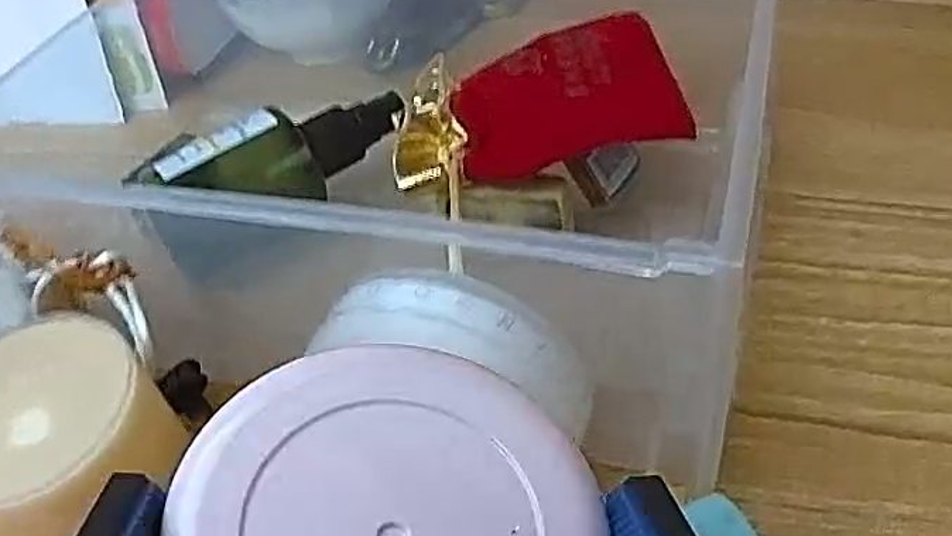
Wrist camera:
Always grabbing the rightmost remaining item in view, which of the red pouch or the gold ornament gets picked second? The gold ornament
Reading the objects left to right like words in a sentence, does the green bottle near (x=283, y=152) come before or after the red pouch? Before
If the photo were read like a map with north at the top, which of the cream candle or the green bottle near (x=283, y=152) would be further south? The cream candle
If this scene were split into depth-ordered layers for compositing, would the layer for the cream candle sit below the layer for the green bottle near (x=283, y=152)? No
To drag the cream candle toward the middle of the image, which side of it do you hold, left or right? Right
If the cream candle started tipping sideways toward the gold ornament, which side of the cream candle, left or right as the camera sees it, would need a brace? Right
